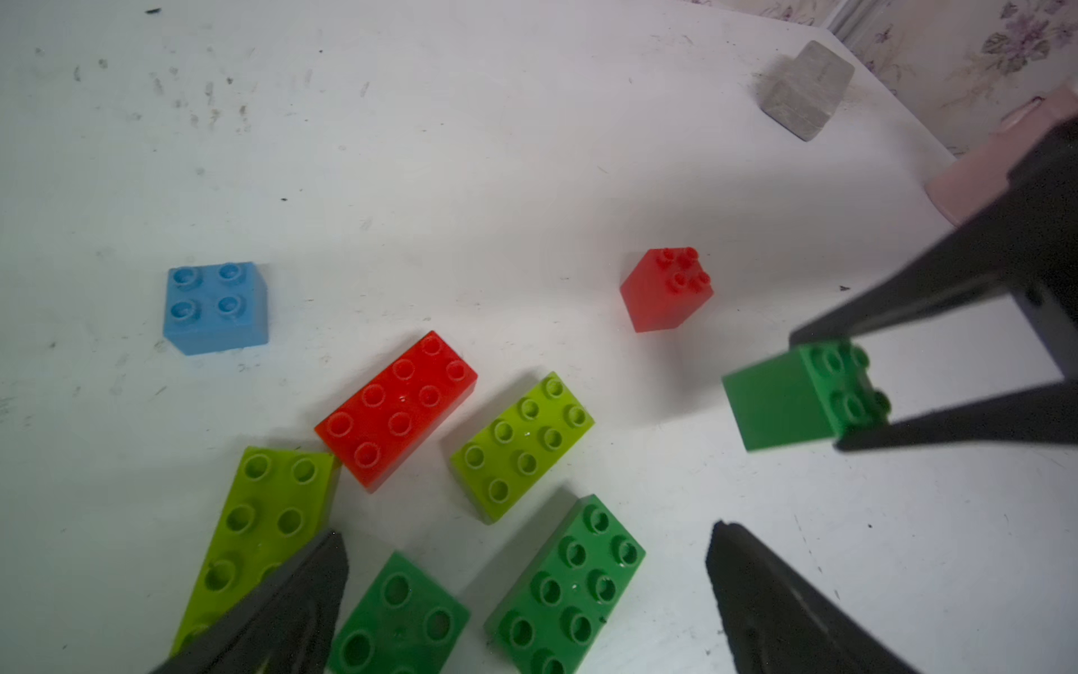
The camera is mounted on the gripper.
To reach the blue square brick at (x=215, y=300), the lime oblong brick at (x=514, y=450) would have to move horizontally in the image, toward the left.
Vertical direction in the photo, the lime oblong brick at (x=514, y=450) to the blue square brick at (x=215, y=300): up.
